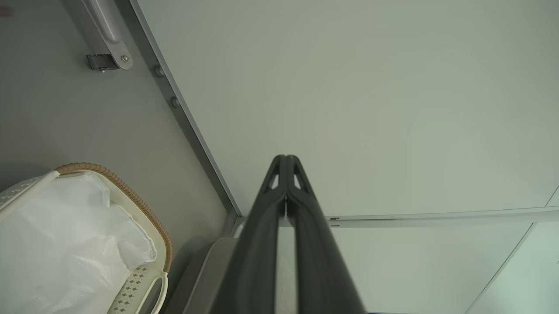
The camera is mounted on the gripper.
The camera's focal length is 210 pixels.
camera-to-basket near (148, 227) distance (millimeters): 422
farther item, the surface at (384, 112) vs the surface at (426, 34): surface at (384, 112)
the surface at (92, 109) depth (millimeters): 453
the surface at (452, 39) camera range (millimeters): 443
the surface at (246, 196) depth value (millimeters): 842
